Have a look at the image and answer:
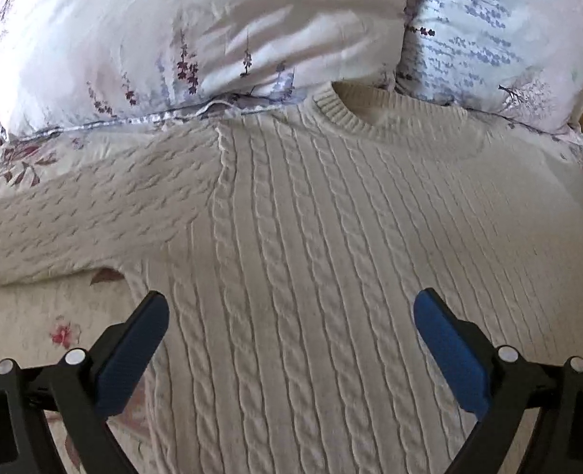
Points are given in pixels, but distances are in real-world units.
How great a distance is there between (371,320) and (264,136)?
0.597 feet

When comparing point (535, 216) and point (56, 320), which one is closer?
point (56, 320)

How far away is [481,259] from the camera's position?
196mm

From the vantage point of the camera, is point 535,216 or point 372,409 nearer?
point 372,409

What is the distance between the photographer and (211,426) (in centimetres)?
12.7

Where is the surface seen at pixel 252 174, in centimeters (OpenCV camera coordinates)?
(-3.1, -4.9, 22.8)

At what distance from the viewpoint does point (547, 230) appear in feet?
0.714

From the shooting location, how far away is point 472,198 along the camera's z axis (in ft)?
0.769

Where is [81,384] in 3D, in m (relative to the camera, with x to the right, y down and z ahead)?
(-0.053, 0.039, 0.054)

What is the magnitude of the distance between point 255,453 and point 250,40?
11.82 inches

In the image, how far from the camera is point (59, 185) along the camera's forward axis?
0.216 metres

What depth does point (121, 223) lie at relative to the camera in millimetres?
195

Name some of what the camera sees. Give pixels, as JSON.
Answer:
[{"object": "cream cable-knit sweater", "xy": [318, 243]}]

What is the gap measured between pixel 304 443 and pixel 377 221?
0.512 ft

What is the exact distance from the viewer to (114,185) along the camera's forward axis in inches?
8.37

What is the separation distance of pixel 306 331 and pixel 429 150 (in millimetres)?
219

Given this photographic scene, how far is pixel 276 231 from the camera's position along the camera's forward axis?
7.86 inches

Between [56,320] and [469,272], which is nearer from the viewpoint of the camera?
[56,320]
